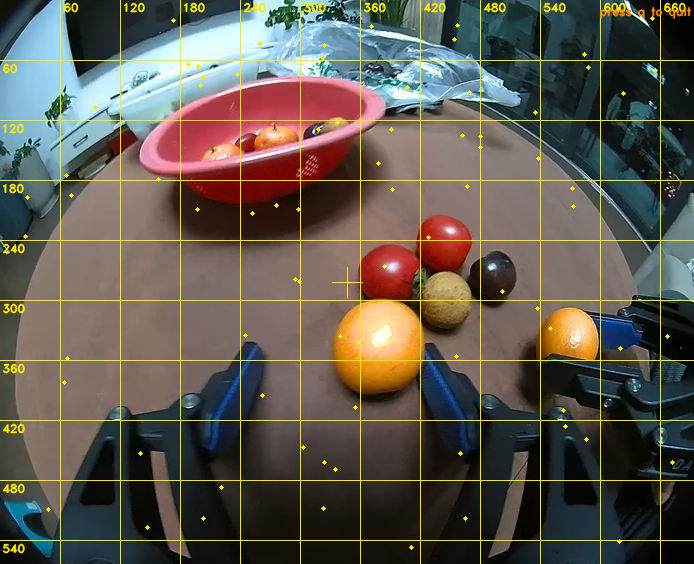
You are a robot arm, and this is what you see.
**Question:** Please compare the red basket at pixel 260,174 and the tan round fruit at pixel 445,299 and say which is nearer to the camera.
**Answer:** Of the tan round fruit at pixel 445,299 and the red basket at pixel 260,174, the one nearer the lens is the tan round fruit.

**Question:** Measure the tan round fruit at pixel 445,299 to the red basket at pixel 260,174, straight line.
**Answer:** The estimated distance from the red basket at pixel 260,174 to the tan round fruit at pixel 445,299 is 5.2 in.

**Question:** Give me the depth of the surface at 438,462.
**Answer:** The z-distance from the camera to the surface at 438,462 is 4.3 in.

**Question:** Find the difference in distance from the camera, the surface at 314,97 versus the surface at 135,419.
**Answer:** The surface at 314,97 sits deeper in the scene than the surface at 135,419, by 7.1 in.

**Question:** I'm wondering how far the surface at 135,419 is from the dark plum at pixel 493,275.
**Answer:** Measured point to point, the dark plum at pixel 493,275 and the surface at 135,419 are 7.4 in apart.

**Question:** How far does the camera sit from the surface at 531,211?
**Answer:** In camera coordinates, the surface at 531,211 has a depth of 9.0 in.

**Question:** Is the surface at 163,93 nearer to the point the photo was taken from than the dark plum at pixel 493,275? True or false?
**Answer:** false

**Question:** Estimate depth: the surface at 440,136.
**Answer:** The distance from the camera to the surface at 440,136 is 11.8 in.

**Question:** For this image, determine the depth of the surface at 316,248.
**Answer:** The distance from the camera to the surface at 316,248 comes out to 7.3 in.

